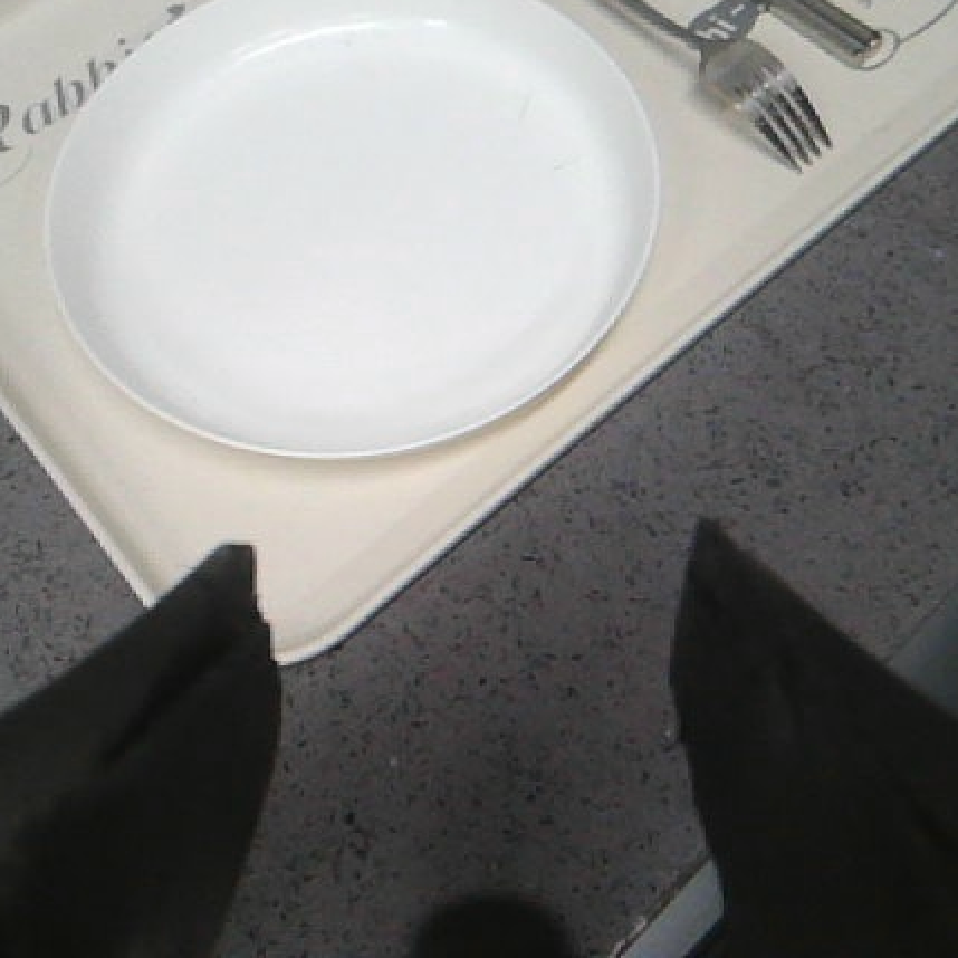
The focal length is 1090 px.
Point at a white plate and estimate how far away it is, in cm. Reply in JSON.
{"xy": [351, 211], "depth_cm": 34.7}
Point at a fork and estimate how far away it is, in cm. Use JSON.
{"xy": [753, 81], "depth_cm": 34.7}
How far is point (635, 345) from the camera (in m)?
0.320
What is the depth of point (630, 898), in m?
0.253
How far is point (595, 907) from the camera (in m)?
0.252
